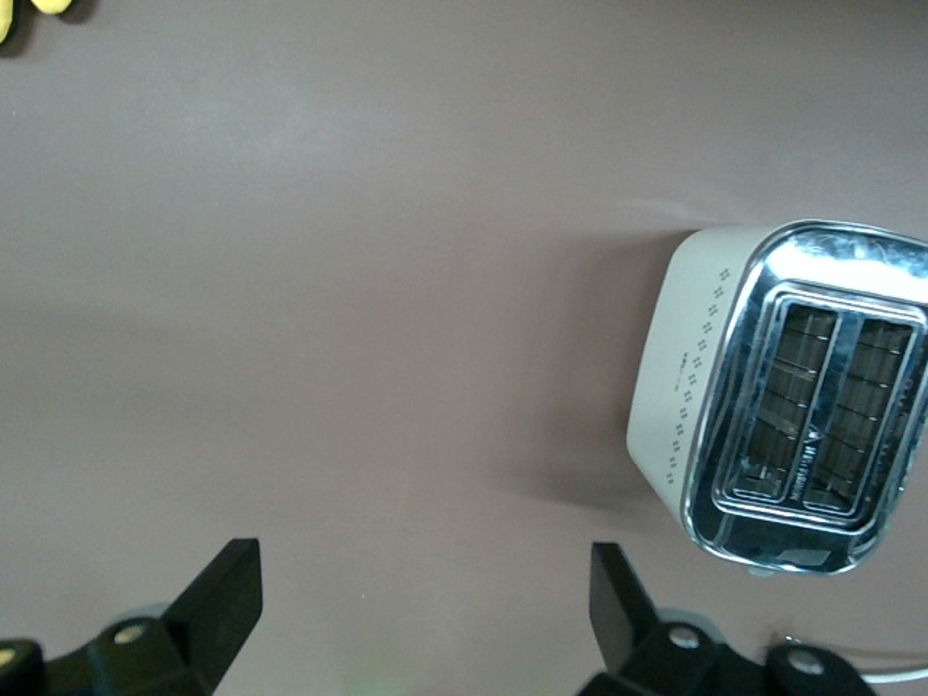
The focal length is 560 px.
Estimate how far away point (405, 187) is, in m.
0.529
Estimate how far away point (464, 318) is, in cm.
55.0
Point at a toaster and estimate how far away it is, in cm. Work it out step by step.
Location: (777, 416)
Endpoints: (745, 563), (819, 221)
Size in the image = sqrt((819 - 745)^2 + (563 - 221)^2) = 350 px
Actual size ≈ 24.1 cm
Depth = focal length * actual size / size in the image = 560 * 24.1 / 350 = 38.6 cm
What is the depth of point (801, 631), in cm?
60.4
